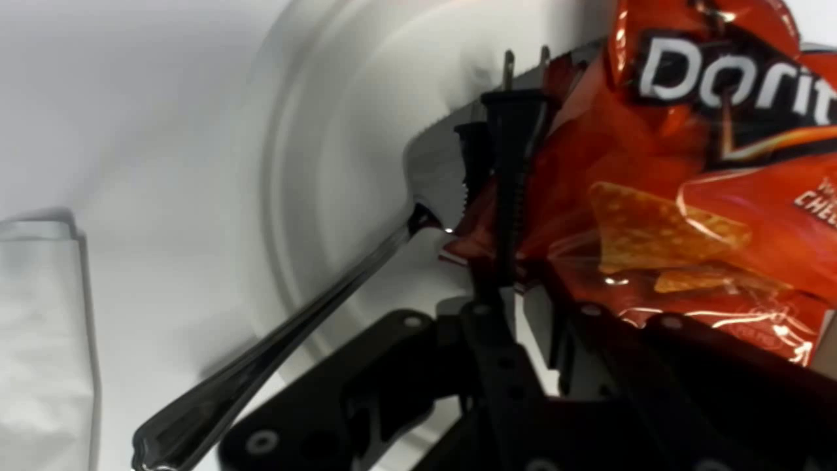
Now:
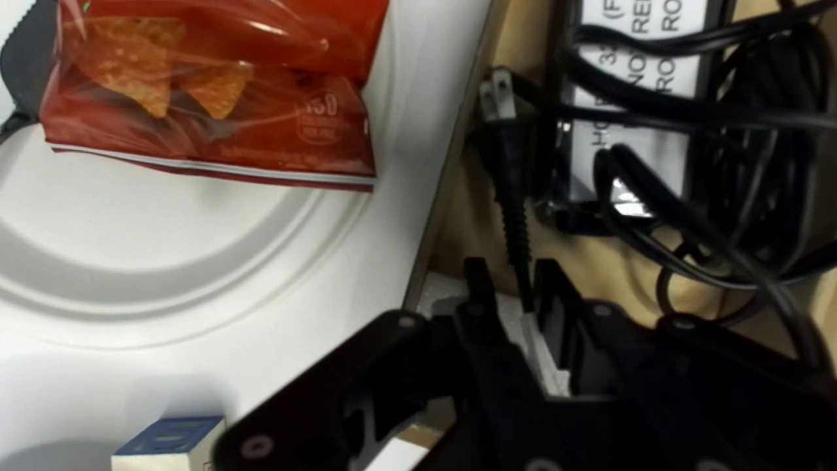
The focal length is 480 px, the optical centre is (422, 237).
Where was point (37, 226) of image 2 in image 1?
hidden
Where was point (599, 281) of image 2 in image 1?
out of view
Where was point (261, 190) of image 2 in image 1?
hidden
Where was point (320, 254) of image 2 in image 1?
hidden
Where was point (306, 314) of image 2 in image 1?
out of view
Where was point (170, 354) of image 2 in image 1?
out of view
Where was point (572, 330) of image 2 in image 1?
on the gripper
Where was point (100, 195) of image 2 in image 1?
hidden
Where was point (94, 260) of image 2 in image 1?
hidden
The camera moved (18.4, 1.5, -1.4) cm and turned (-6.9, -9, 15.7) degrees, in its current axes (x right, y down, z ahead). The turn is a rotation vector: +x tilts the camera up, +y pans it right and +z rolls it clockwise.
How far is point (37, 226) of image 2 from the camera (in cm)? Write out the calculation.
In image 1: hidden, so can't triangulate
Depth by eye: about 20.0 cm
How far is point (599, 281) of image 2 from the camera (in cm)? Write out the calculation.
In image 1: out of view, so can't triangulate
Depth by eye: about 19.2 cm
